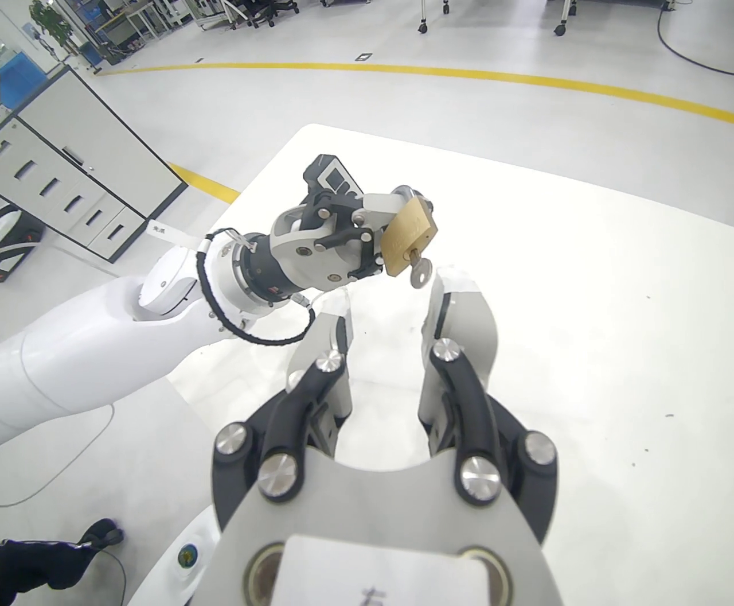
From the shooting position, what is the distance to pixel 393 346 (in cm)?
36.5

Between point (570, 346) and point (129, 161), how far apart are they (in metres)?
2.58

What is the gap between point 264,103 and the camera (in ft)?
7.99

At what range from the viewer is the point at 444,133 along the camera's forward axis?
5.280ft

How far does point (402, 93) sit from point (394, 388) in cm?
220.5

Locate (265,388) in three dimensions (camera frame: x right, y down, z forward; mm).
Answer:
(-157, 143, 387)

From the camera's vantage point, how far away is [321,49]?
2663mm

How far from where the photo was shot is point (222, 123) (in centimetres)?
247.6

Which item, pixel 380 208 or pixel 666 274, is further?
pixel 666 274

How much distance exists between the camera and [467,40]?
2044 millimetres

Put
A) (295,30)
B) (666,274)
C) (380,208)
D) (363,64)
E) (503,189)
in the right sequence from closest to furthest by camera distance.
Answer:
(380,208), (666,274), (503,189), (363,64), (295,30)

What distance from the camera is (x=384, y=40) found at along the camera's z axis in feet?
7.86

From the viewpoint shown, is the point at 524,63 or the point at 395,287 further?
the point at 524,63

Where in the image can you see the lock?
[409,232]

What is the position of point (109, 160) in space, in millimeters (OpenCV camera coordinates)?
(-1763, -852, 1646)

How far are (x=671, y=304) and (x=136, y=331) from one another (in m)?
0.55

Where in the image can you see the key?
(420, 275)

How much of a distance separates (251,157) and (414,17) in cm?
210.8

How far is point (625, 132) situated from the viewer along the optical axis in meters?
1.28
